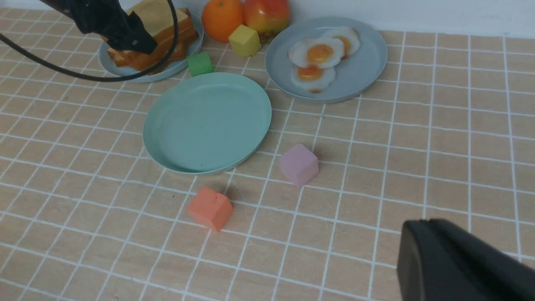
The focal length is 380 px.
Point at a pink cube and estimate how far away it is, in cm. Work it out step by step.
Position in the image: (298, 162)
Opposite edges: (286, 152), (312, 178)
Apparent size = √((312 - 286)² + (178 - 152)²) = 37 px
Physical size ≈ 4.6 cm
Distance from the camera = focal length · physical size / apparent size = 380 · 4.6 / 37 = 47.2 cm
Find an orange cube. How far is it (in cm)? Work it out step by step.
Position in the image: (210, 209)
Opposite edges: (194, 198), (227, 220)
Apparent size = √((227 - 194)² + (220 - 198)²) = 40 px
Physical size ≈ 4.8 cm
Distance from the camera = focal length · physical size / apparent size = 380 · 4.8 / 40 = 45.6 cm
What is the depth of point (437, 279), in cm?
8.4
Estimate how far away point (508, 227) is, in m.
0.413
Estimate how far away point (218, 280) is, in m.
0.427
